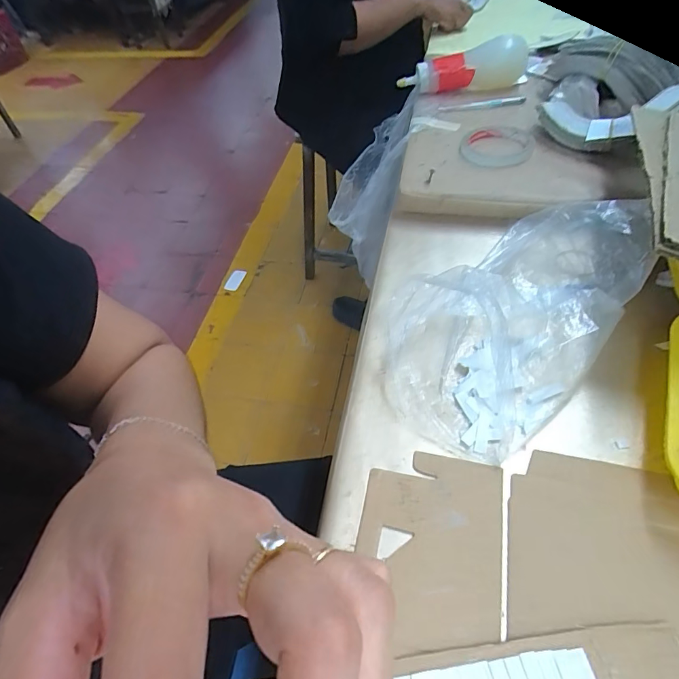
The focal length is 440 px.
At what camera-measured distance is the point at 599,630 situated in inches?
11.44

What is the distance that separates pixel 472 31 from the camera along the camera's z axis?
934 millimetres

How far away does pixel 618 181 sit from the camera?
54.4cm

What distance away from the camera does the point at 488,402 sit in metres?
0.40

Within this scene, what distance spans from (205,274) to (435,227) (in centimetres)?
123.2

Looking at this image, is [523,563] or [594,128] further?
[594,128]

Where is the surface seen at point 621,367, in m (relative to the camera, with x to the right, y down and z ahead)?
(0.272, 0.027, 0.420)

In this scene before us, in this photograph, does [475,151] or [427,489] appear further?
[475,151]

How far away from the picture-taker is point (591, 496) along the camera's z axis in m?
0.35

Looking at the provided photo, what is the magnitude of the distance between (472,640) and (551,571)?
0.254 feet

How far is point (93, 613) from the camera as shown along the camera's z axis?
0.363ft

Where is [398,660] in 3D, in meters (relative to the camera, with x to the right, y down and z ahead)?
(0.039, 0.212, 0.288)

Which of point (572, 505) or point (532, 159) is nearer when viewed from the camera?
point (572, 505)

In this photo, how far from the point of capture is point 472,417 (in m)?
0.39

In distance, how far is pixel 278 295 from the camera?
61.42 inches

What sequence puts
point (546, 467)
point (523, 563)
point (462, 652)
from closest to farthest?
point (462, 652)
point (523, 563)
point (546, 467)

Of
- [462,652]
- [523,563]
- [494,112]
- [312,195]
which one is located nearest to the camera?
[462,652]

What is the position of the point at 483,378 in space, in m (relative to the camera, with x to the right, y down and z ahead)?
(0.135, 0.037, 0.411)

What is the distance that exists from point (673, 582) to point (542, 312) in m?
0.23

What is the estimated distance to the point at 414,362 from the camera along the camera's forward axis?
43.4 cm

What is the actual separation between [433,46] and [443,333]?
2.458 feet

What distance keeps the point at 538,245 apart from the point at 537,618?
381mm

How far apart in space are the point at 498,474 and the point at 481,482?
16mm
